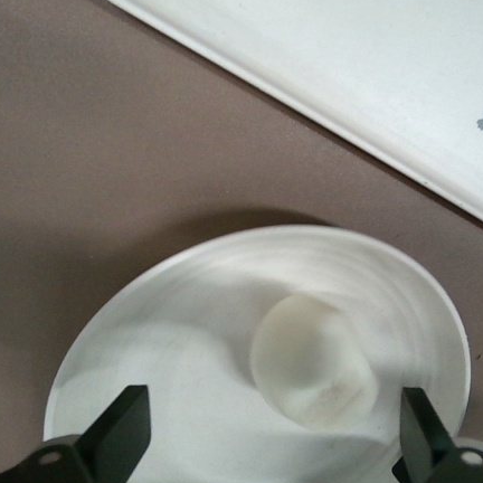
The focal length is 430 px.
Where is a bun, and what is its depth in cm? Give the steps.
Position in the image: (310, 360)
Opposite edges: (276, 303), (340, 428)
Size in the image = sqrt((340 - 276)^2 + (428 - 303)^2) = 140 px
True size ≈ 6.4 cm
Depth = focal length * true size / size in the image = 430 * 6.4 / 140 = 19.7 cm
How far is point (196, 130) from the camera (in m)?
0.175
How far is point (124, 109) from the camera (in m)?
0.166
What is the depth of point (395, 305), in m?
0.205
